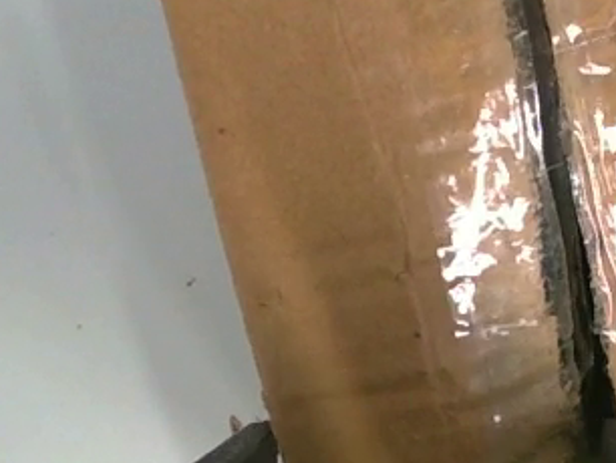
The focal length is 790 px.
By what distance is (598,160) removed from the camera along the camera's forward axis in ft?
0.431

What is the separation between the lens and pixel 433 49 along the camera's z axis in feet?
0.421

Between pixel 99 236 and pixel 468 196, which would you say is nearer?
pixel 468 196

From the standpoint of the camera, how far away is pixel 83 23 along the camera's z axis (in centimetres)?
27.8

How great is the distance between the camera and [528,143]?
13.0cm

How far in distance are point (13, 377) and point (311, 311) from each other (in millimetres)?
196

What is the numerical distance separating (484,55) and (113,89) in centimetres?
17.6

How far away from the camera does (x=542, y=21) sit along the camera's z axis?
0.129 meters

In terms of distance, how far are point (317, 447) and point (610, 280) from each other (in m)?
0.059

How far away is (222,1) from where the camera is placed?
5.04 inches

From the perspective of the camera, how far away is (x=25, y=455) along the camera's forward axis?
0.296 m

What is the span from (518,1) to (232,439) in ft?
0.286

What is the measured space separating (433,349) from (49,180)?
189 mm

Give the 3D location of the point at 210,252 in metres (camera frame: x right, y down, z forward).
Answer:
(-0.033, 0.008, 0.283)

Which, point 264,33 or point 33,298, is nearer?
point 264,33

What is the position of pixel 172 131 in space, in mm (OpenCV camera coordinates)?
(-44, -32, 279)

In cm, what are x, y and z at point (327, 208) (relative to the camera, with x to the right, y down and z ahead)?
(0.3, -0.4, 13.0)

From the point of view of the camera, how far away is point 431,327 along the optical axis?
13.1 centimetres

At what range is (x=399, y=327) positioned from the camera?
13.1 centimetres

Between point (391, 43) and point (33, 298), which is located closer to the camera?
point (391, 43)
